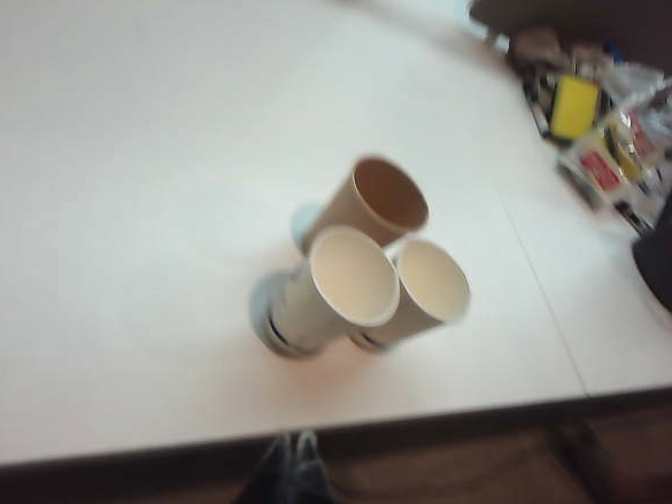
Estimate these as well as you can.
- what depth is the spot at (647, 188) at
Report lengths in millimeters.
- 1070 millimeters
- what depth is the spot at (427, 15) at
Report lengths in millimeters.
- 905 millimeters
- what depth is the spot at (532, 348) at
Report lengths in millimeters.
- 568 millimeters
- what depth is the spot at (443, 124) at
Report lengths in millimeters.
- 727 millimeters
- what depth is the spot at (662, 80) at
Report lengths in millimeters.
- 904 millimeters
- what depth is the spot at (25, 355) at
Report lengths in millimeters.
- 292 millimeters
